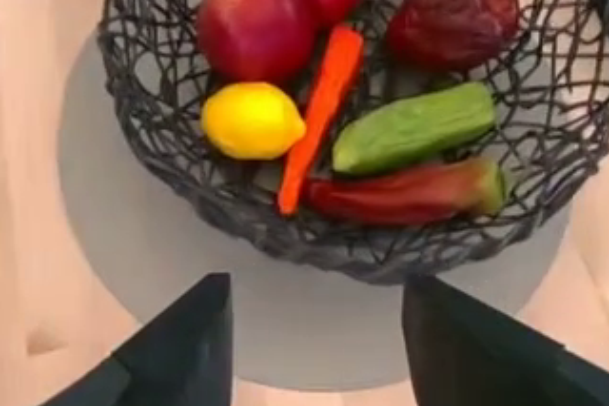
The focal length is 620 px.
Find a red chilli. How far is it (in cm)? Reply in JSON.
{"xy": [406, 195], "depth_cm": 38.7}
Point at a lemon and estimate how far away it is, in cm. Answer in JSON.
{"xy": [252, 119], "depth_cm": 39.4}
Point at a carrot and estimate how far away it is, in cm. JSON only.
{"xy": [316, 119], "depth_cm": 41.9}
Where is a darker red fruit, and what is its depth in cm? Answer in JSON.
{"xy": [457, 12], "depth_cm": 39.9}
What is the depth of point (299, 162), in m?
0.405
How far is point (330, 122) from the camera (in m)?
0.425
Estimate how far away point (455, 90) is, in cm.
42.0
